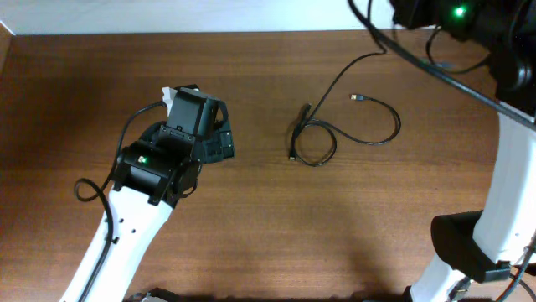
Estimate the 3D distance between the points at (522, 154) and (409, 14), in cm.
18.7
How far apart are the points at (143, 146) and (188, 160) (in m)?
0.06
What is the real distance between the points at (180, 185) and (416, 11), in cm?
33.3
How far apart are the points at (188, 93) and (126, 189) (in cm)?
14.1
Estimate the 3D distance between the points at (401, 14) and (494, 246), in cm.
27.8
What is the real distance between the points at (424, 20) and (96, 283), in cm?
46.4
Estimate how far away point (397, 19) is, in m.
0.44
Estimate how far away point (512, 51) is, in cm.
33.6
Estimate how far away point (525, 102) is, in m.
0.34
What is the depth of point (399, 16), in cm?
43.8
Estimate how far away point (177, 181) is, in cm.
45.1
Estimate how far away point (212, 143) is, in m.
0.63
